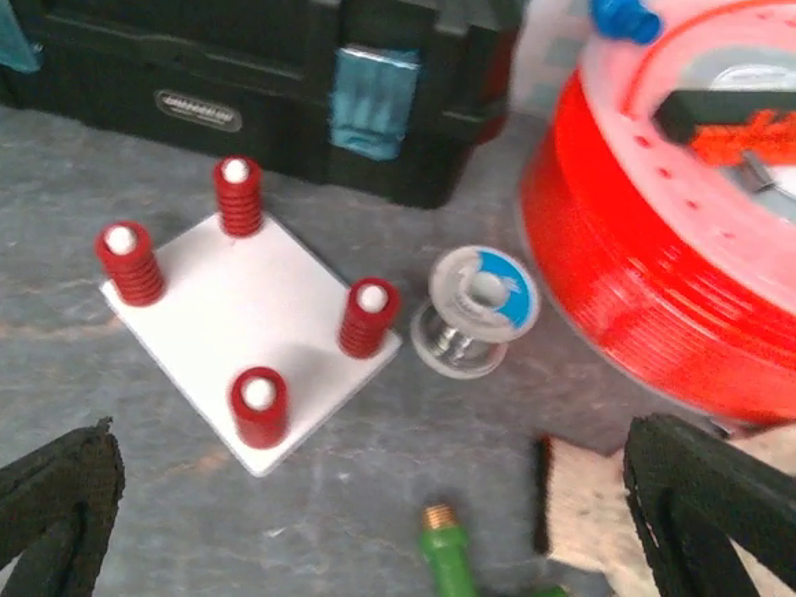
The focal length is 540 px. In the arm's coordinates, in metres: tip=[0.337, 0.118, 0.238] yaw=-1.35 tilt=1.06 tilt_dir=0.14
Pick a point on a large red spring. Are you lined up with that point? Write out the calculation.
Large red spring: at (236, 174)
Going straight down, the gripper lands at: (300, 560)
Offset right in the picture: about -0.056 m
Offset up in the picture: about 0.200 m
Picture right, in the arm's axes = (cos(yaw), sin(yaw)) = (cos(-1.35), sin(-1.35)) = (0.219, -0.976)
Picture up, in the arm's axes = (-sin(yaw), cos(yaw)) = (0.976, 0.219)
Move = offset right * picture right + offset up * picture up = -0.056 * (0.219, -0.976) + 0.200 * (0.976, 0.219) = (0.183, 0.098) m
New position = tip + move = (0.337, 0.118) + (0.183, 0.098) = (0.520, 0.216) m
Distance to move = sqrt(0.183^2 + 0.098^2) = 0.208 m
Lined up (within 0.02 m)? 0.208 >= 0.02, so no
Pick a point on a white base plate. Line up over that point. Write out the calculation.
White base plate: at (249, 302)
Going straight down, the gripper lands at: (300, 560)
Offset right in the picture: about -0.043 m
Offset up in the picture: about 0.145 m
Picture right, in the arm's axes = (cos(yaw), sin(yaw)) = (cos(-1.35), sin(-1.35)) = (0.219, -0.976)
Picture up, in the arm's axes = (-sin(yaw), cos(yaw)) = (0.976, 0.219)
Move = offset right * picture right + offset up * picture up = -0.043 * (0.219, -0.976) + 0.145 * (0.976, 0.219) = (0.132, 0.074) m
New position = tip + move = (0.337, 0.118) + (0.132, 0.074) = (0.469, 0.192) m
Distance to move = sqrt(0.132^2 + 0.074^2) = 0.151 m
Already lined up (within 0.02 m)? 0.151 >= 0.02, so no
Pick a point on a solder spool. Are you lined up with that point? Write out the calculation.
Solder spool: at (483, 305)
Going straight down, the gripper lands at: (300, 560)
Offset right in the picture: about 0.096 m
Offset up in the picture: about 0.129 m
Picture right, in the arm's axes = (cos(yaw), sin(yaw)) = (cos(-1.35), sin(-1.35)) = (0.219, -0.976)
Picture up, in the arm's axes = (-sin(yaw), cos(yaw)) = (0.976, 0.219)
Move = offset right * picture right + offset up * picture up = 0.096 * (0.219, -0.976) + 0.129 * (0.976, 0.219) = (0.147, -0.065) m
New position = tip + move = (0.337, 0.118) + (0.147, -0.065) = (0.484, 0.053) m
Distance to move = sqrt(0.147^2 + (-0.065)^2) = 0.161 m
Lined up (within 0.02 m)? 0.161 >= 0.02, so no
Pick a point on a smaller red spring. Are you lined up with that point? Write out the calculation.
Smaller red spring: at (124, 243)
Going straight down, the gripper lands at: (300, 560)
Offset right in the picture: about -0.109 m
Offset up in the picture: about 0.143 m
Picture right, in the arm's axes = (cos(yaw), sin(yaw)) = (cos(-1.35), sin(-1.35)) = (0.219, -0.976)
Picture up, in the arm's axes = (-sin(yaw), cos(yaw)) = (0.976, 0.219)
Move = offset right * picture right + offset up * picture up = -0.109 * (0.219, -0.976) + 0.143 * (0.976, 0.219) = (0.116, 0.138) m
New position = tip + move = (0.337, 0.118) + (0.116, 0.138) = (0.453, 0.256) m
Distance to move = sqrt(0.116^2 + 0.138^2) = 0.180 m
Lined up (within 0.02 m)? 0.180 >= 0.02, so no
